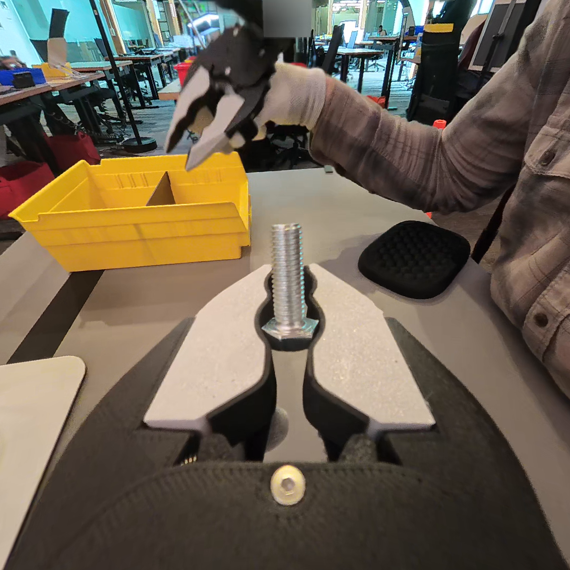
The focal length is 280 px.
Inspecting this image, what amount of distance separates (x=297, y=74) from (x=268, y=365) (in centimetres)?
38.8

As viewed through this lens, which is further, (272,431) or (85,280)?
(85,280)

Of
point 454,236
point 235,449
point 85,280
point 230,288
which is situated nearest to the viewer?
point 230,288

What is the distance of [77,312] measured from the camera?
1.213 ft

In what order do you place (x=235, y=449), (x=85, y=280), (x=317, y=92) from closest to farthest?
(x=235, y=449)
(x=317, y=92)
(x=85, y=280)

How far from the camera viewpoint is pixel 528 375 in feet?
0.923

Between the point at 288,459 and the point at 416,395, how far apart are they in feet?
0.671

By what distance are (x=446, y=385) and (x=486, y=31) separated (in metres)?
2.389

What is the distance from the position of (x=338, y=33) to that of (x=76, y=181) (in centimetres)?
233.4

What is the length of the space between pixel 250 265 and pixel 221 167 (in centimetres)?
22.9

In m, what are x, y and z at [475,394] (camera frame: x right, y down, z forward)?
(0.188, 0.108, 0.268)

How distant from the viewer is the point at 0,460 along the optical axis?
0.235m

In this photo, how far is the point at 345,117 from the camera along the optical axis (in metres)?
0.378

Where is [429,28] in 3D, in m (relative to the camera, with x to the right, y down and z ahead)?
(1.086, -1.914, 2.120)

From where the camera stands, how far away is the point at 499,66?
1591mm

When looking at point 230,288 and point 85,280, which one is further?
point 85,280

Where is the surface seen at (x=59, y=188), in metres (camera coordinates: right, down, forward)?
(-0.352, -0.150, 0.448)

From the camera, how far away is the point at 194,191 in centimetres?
55.8

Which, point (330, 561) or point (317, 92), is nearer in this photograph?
point (330, 561)

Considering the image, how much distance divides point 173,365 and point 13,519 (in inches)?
10.25

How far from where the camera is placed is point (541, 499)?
0.205m

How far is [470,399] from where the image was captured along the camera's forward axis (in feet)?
0.217

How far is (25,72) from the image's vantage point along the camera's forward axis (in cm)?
216.4
